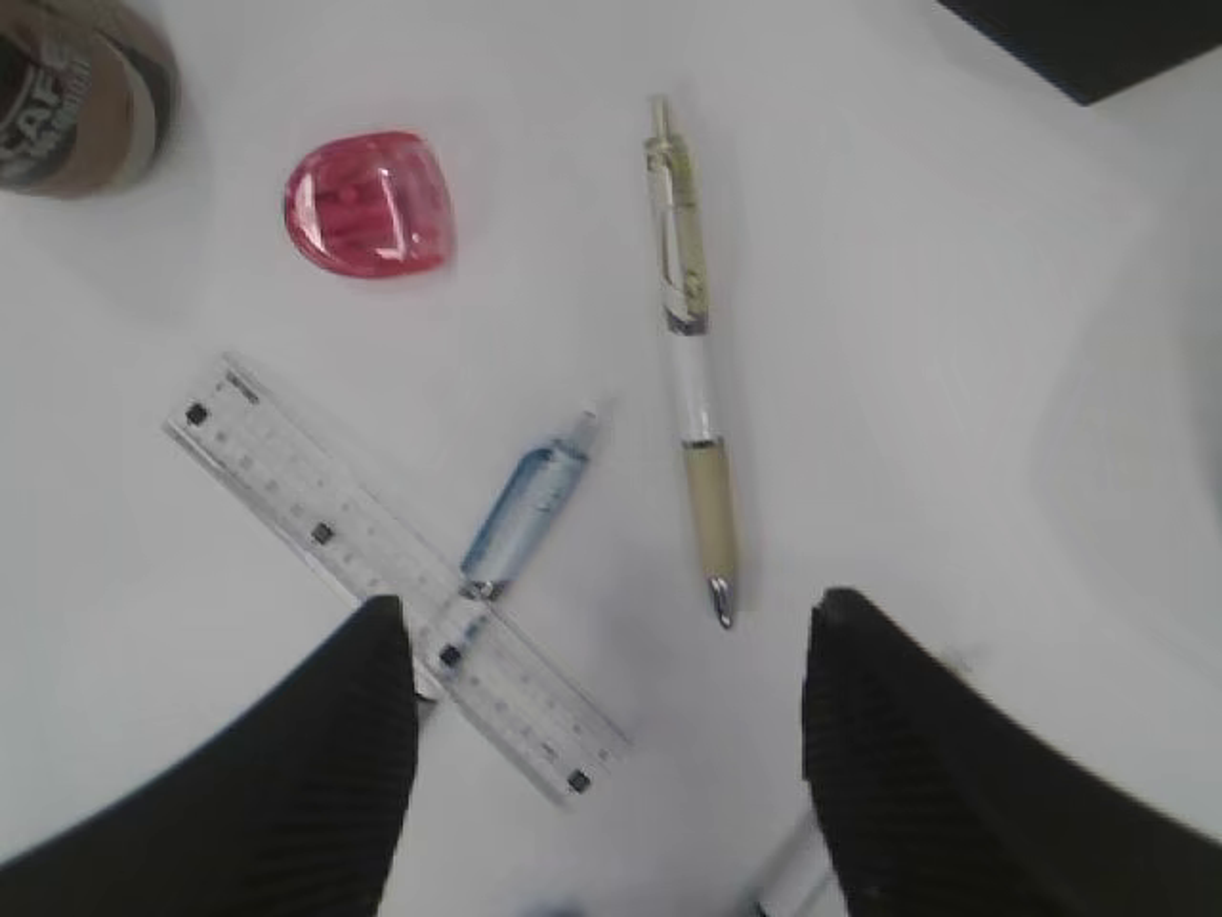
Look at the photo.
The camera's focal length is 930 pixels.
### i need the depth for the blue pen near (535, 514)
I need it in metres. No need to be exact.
I'd estimate 0.27 metres.

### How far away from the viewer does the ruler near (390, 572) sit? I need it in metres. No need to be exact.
That's 0.28 metres.

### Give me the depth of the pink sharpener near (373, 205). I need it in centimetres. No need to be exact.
I'd say 25 centimetres.

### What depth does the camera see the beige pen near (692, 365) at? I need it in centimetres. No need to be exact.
Its depth is about 26 centimetres.

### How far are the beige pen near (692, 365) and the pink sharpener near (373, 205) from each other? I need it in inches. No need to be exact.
I get 4 inches.

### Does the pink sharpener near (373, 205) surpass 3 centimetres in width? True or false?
true

